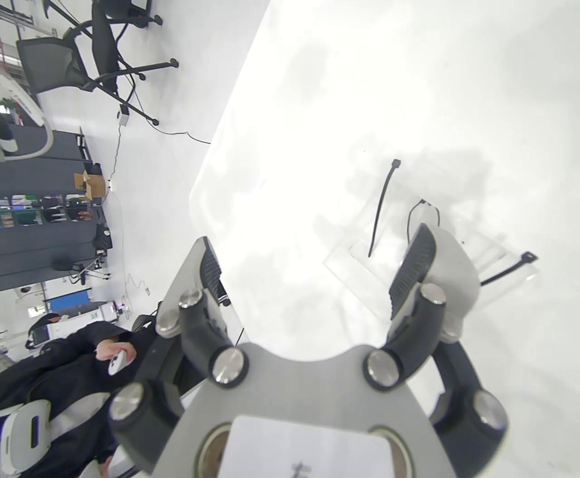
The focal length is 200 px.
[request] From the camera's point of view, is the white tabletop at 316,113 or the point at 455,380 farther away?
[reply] white tabletop at 316,113
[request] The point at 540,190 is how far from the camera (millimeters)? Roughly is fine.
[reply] 123
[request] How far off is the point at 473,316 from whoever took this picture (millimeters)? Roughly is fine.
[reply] 151
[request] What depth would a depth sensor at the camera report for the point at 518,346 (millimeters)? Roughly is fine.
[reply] 138
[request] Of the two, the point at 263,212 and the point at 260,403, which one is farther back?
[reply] point at 263,212
